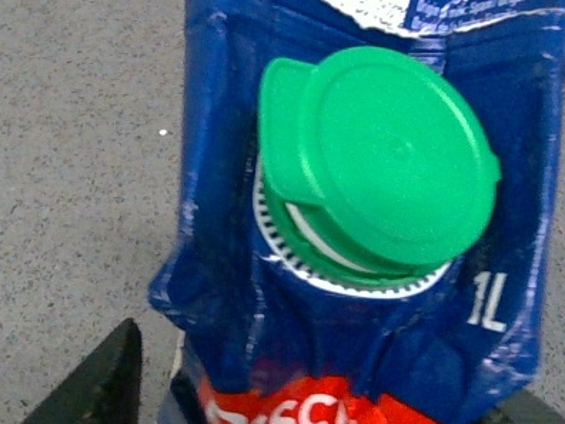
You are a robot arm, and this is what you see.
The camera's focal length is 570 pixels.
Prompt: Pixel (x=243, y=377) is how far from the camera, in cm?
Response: 7.5

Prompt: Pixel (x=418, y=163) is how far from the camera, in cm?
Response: 7.1

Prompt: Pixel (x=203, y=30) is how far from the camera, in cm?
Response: 7.5

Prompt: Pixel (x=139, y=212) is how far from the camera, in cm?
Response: 29.1

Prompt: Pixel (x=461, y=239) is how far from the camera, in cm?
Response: 6.9

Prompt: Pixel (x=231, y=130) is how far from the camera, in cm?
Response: 7.3

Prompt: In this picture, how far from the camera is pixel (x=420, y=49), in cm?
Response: 8.7

